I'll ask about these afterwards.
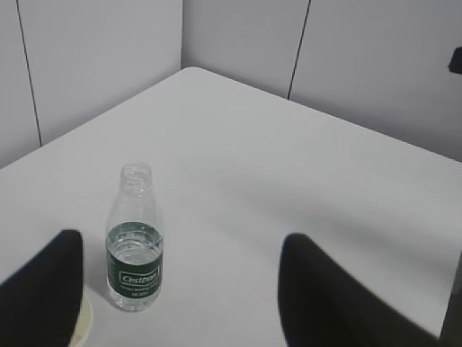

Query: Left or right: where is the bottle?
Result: left
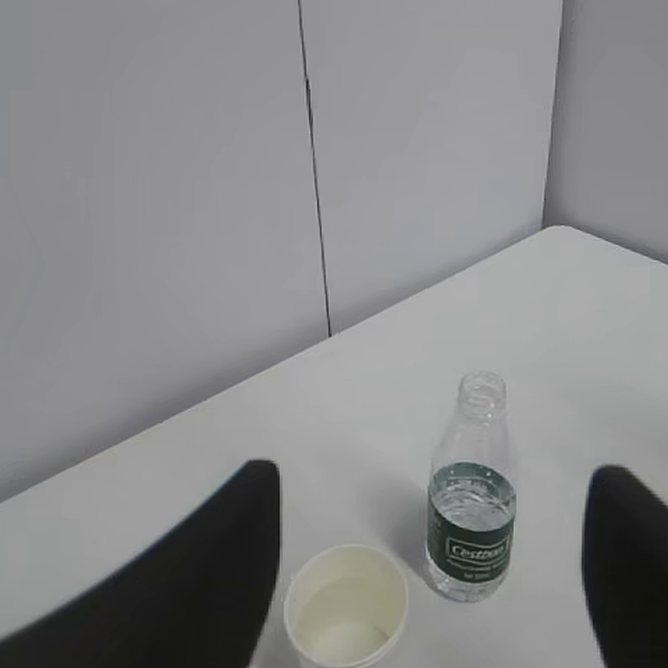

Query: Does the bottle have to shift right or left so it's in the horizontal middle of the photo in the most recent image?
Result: left
